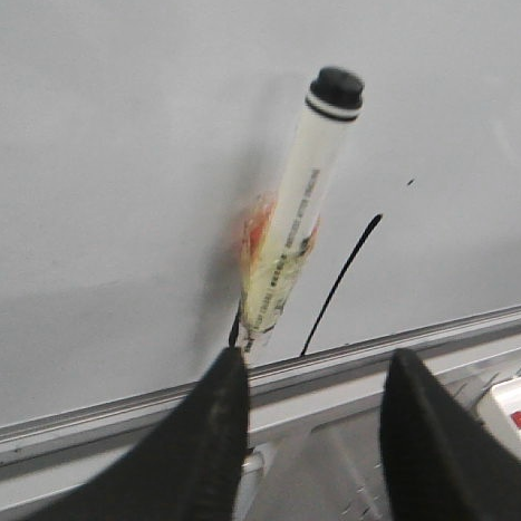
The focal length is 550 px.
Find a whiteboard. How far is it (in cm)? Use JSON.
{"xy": [131, 118], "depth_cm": 14.7}
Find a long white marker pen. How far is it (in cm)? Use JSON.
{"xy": [281, 231], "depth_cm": 17.3}
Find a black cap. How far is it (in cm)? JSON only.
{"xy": [336, 86], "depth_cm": 14.7}
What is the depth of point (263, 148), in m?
0.175
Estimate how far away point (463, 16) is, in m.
0.176
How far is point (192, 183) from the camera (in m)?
0.171
